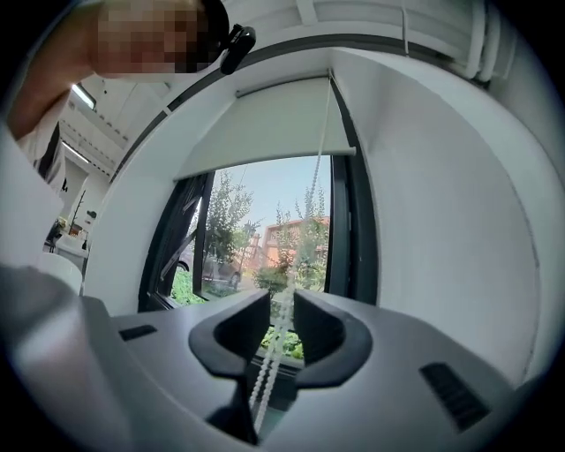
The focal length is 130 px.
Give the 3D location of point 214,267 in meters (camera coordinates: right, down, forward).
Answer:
(-0.340, 0.219, 0.604)

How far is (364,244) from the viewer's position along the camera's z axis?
22.7cm

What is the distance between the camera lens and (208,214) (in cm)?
65.8

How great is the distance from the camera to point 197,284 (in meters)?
0.606

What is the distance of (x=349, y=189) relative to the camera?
31.9 cm

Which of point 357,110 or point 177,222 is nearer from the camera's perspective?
point 357,110

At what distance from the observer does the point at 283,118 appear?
440 mm

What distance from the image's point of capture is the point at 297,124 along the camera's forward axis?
0.396m

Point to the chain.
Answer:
(316,173)

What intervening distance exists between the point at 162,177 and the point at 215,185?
0.273m

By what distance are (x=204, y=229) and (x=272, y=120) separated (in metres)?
0.605

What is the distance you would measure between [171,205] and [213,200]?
211 mm

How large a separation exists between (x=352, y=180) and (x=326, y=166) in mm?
246

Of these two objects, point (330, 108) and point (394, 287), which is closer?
point (394, 287)

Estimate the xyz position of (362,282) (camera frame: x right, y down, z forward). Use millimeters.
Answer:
(141, 104, 204)

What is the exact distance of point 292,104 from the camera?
48.2cm

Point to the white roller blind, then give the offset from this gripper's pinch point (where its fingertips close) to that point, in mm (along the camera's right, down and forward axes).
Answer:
(266,124), offset (-58, -447, 352)

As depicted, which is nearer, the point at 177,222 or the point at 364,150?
the point at 364,150

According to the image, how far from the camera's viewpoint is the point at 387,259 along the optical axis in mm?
175
